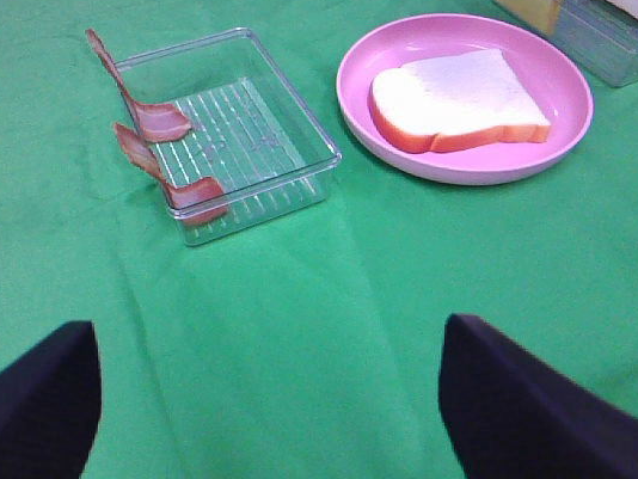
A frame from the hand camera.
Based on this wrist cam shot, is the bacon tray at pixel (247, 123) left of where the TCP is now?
yes

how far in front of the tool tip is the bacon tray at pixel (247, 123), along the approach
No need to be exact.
42cm ahead.

